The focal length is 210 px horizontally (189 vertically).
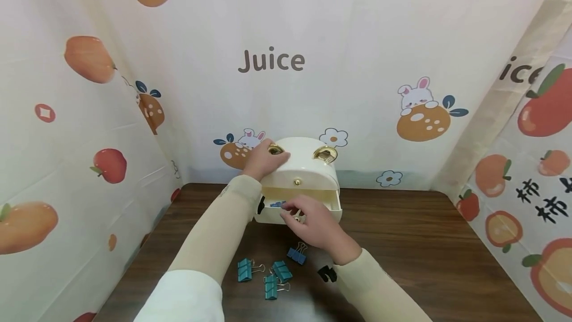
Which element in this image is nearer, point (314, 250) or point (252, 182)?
point (252, 182)

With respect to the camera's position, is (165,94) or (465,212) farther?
(465,212)

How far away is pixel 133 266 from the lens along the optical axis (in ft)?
1.812

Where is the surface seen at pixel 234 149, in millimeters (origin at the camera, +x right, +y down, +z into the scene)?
(-169, -42, 682)

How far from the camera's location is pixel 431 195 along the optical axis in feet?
2.510

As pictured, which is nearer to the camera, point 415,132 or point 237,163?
point 415,132

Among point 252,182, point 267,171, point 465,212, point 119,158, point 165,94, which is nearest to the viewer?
point 252,182

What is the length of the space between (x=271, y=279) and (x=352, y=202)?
0.394 m

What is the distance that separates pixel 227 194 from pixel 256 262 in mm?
292

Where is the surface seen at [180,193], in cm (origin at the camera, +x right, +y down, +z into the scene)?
(-41.4, 13.9, 81.2)

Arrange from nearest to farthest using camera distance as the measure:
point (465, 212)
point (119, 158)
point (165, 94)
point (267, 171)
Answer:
point (267, 171) < point (119, 158) < point (165, 94) < point (465, 212)

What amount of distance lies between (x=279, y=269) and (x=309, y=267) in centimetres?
7.9

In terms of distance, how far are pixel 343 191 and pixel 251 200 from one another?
0.469 metres

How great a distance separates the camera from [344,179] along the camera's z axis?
30.21 inches

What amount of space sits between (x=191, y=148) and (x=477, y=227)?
3.092ft

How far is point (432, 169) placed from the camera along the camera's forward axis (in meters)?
0.732

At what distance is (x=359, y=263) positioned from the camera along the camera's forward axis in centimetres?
35.7

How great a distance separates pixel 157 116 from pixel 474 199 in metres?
1.013

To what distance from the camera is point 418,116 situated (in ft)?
1.931

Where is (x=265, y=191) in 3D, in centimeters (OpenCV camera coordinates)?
(-6.0, 9.9, 62.0)

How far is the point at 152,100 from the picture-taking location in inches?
24.18

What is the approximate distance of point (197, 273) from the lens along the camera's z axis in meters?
0.281

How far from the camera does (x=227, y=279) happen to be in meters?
0.519
